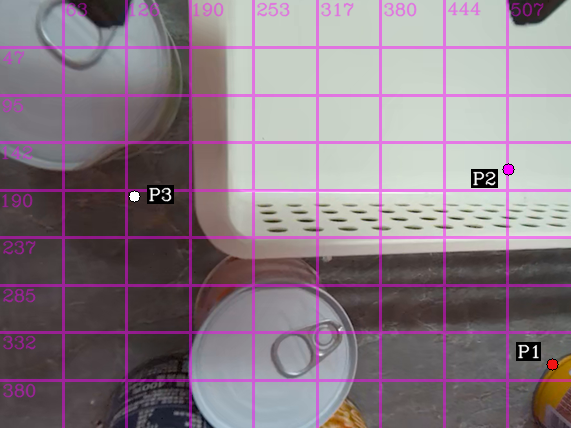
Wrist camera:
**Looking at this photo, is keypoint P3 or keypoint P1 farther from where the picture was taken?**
keypoint P1

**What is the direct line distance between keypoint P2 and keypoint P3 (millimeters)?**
217 mm

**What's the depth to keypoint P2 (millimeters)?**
260 mm

